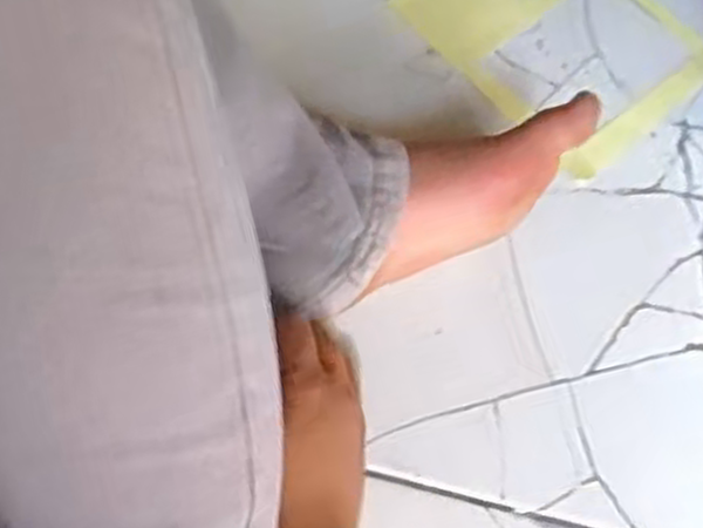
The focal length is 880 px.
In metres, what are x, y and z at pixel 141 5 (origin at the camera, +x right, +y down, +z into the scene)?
(-0.058, -0.071, 0.234)

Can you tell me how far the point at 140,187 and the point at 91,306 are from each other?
3.5 centimetres

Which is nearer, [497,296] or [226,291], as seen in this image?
[226,291]

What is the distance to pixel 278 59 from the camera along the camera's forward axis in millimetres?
577

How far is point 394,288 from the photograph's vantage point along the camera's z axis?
20.32 inches

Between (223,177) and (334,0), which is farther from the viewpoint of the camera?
(334,0)

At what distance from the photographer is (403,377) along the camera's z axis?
508 mm

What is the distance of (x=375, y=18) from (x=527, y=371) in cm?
25.0

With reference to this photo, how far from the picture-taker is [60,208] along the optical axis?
0.218 meters

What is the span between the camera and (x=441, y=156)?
1.614 ft

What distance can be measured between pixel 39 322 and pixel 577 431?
36.8 centimetres

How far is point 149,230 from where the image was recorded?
0.237m

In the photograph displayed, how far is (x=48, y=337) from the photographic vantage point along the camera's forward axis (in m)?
0.221

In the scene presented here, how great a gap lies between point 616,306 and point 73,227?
39.7cm

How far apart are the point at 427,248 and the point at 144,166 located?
28.4cm

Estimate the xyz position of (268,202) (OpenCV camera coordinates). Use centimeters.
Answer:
(-4.5, -3.3, 46.5)

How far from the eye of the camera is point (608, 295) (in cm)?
54.6

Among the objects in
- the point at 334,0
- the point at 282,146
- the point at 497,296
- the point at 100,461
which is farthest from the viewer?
the point at 334,0

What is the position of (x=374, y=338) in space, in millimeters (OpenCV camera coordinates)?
(11, 42, 508)

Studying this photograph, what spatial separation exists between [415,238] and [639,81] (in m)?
0.214

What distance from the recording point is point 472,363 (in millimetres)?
520

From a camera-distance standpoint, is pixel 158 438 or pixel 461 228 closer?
pixel 158 438

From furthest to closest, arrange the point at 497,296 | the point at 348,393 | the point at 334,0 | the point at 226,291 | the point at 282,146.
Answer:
the point at 334,0 → the point at 497,296 → the point at 282,146 → the point at 348,393 → the point at 226,291
